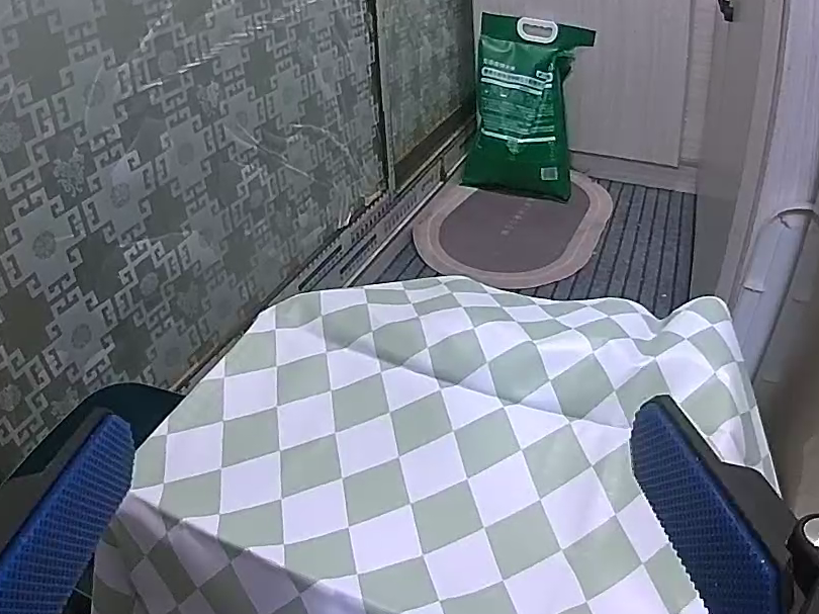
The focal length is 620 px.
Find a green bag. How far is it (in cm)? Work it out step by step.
Location: (524, 58)
Edges: (513, 190), (539, 19)
Apparent size = sqrt((539 - 513)^2 + (190 - 19)^2) = 173 px
Physical size ≈ 41.4 cm
Distance = focal length * physical size / apparent size = 620 * 41.4 / 173 = 148.4 cm
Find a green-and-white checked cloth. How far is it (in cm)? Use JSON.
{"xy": [389, 564], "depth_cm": 23.2}
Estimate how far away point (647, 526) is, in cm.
23.0
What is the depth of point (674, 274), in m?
1.132
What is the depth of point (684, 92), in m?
1.305
